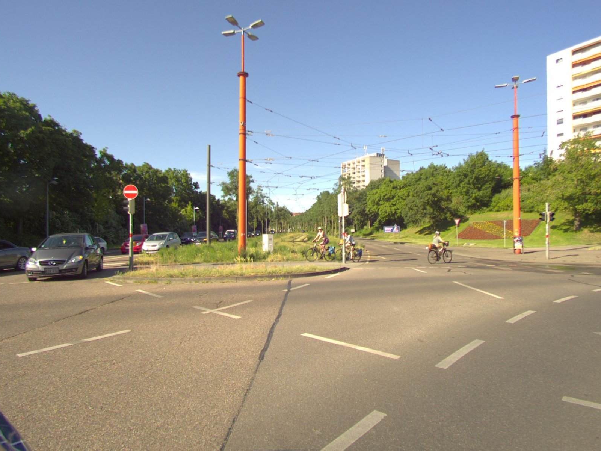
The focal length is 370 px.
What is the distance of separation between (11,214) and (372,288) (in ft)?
113

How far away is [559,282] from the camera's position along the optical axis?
12416 millimetres

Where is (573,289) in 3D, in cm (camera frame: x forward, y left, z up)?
(1061, -745, -171)

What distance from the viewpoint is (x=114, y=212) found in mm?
49521

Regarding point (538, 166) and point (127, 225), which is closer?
point (127, 225)

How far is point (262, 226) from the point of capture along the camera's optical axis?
63384mm

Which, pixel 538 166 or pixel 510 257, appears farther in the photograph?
pixel 538 166

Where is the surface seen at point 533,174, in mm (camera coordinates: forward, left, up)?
(60191, -36331, 7676)

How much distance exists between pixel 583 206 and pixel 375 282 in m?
43.2

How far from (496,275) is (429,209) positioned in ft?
145

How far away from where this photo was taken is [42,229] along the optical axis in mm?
36063

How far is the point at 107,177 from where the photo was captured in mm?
47446

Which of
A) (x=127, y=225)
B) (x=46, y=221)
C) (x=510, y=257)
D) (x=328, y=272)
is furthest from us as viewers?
(x=127, y=225)

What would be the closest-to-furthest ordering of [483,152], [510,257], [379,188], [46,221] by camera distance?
[510,257], [46,221], [483,152], [379,188]

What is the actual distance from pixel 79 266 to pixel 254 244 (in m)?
16.2

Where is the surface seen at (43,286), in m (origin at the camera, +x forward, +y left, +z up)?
(11.04, 7.82, -1.79)

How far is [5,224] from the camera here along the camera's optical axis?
28884 millimetres

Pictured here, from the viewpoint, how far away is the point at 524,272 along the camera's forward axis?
15918 millimetres

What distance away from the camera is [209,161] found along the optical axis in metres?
30.9

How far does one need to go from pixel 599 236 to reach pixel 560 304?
153ft

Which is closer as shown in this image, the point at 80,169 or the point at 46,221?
the point at 80,169

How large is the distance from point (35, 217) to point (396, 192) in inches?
2317

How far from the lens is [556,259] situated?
2409 centimetres
